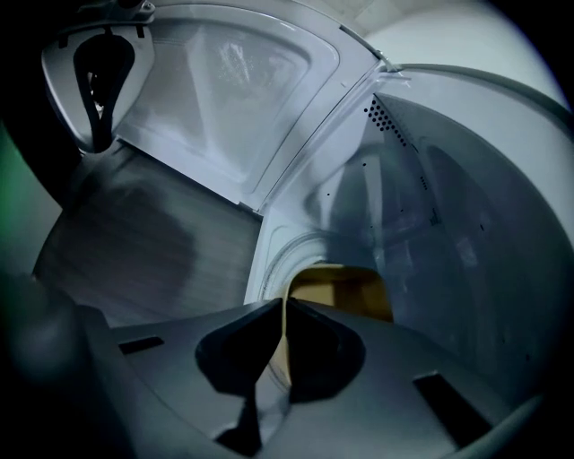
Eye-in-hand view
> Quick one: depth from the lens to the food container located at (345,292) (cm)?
I'd estimate 16 centimeters.
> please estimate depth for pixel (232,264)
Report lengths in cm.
That's 18 centimeters.
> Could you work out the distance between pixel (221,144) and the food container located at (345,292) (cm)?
Approximately 25 centimeters.
